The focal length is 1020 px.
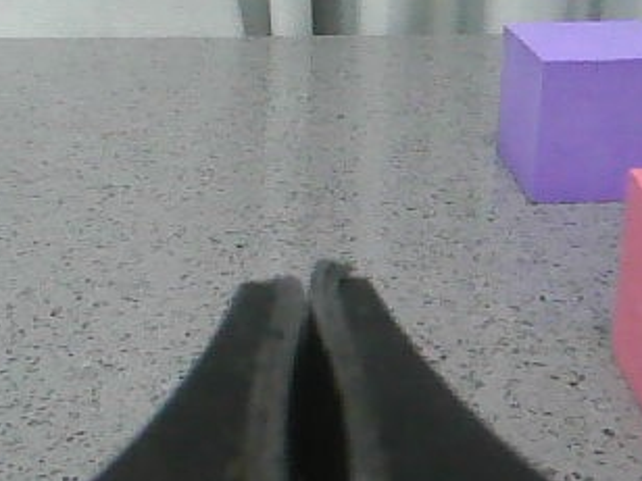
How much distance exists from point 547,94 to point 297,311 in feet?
0.998

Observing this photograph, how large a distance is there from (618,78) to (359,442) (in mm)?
337

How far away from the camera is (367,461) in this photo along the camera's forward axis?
0.078 meters

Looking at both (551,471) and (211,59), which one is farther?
(211,59)

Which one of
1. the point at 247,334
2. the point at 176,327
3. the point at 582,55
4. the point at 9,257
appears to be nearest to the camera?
the point at 247,334

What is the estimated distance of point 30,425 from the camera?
0.280m

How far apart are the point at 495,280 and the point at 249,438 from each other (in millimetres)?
281

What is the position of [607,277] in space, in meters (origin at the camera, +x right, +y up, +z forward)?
(0.098, -0.012, 0.357)

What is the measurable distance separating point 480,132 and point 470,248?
0.126 metres

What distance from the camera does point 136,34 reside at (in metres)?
0.649

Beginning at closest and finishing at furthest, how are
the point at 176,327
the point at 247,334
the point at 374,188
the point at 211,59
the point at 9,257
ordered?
the point at 247,334 → the point at 176,327 → the point at 9,257 → the point at 374,188 → the point at 211,59

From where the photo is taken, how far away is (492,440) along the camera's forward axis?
8.1cm

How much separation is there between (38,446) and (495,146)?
268 millimetres

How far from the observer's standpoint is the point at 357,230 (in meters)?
0.388

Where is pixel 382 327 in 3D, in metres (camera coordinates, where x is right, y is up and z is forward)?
(0.006, -0.009, 0.103)

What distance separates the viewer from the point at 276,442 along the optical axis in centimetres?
8.3

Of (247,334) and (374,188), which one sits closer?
(247,334)

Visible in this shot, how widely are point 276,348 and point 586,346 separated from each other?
23.7 centimetres

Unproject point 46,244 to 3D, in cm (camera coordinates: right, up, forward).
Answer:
(-10.0, -0.1, 37.7)

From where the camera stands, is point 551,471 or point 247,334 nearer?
point 247,334

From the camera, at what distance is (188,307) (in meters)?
0.337

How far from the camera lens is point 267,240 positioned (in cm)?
38.1

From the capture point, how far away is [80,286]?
34.9cm
